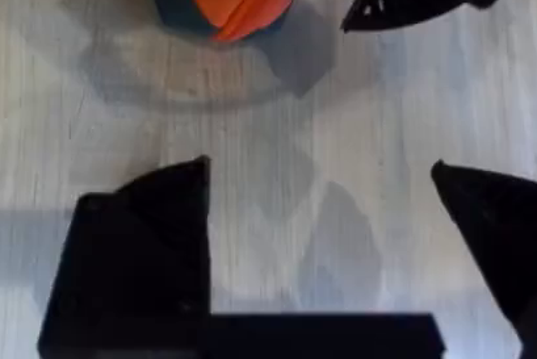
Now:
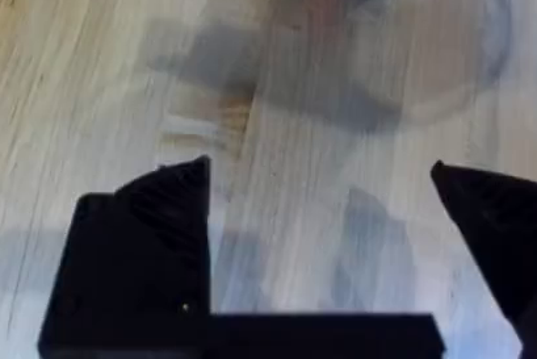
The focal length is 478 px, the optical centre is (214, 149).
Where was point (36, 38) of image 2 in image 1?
out of view
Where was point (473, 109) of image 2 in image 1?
[381, 146]
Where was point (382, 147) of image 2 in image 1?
[299, 206]
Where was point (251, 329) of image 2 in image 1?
on the gripper
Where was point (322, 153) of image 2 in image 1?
[240, 226]
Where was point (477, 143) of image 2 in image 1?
[389, 181]
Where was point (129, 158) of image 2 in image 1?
[28, 282]
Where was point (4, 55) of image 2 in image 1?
out of view
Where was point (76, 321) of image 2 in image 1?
on the gripper
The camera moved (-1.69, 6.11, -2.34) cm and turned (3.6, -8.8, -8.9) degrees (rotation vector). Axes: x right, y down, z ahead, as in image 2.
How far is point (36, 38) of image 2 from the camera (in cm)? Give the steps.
Same point in image 1: out of view, so can't triangulate
Estimated depth ≈ 26.7 cm
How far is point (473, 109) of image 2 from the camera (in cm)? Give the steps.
Same point in image 1: (381, 146)
Lens distortion: small
Without the rotation = (381, 146) rotated by (-3.6, 8.8, 8.9) degrees = (465, 211)
Disparity in y = 211 - 109 = 102 px
Pixels from centre = 211 - 149 = 62 px
Depth = (focal length · move down - pixels from centre · move ahead) / disparity = (478 · 6.11 - 62 · (-2.34)) / 102 = (2920.58 - (-145.08)) / 102 = 3065.66 / 102 = 30.1 cm
